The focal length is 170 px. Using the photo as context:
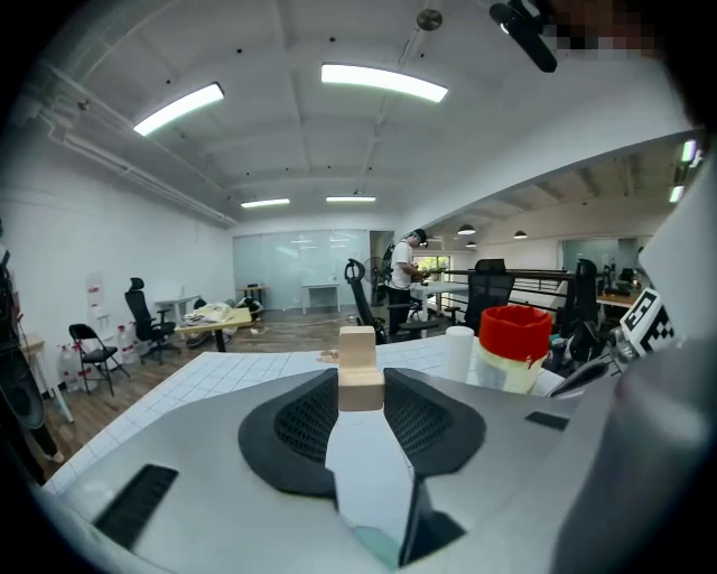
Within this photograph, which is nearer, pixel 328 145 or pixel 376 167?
pixel 328 145

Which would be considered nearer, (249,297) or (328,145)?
(328,145)

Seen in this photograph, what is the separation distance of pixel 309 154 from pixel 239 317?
3.750 m

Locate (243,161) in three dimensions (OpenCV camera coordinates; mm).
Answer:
(-2681, -2857, 2905)

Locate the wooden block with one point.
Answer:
(359, 362)

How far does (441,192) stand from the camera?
10.236ft

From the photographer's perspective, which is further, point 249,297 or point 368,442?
point 249,297

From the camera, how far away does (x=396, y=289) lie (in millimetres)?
2155

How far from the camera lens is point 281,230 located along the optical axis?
461.4 centimetres

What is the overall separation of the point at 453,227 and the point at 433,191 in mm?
1996

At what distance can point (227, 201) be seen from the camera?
377.1 centimetres

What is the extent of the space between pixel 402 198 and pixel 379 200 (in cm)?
74.6

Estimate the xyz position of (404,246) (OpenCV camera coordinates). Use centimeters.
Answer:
(58.1, -51.9, 212.3)

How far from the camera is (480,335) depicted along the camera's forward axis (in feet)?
1.285

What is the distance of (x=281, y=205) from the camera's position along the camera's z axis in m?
4.543

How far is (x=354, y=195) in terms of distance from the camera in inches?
146.79

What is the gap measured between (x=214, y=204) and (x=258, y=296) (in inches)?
108.57

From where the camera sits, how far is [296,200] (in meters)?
4.594
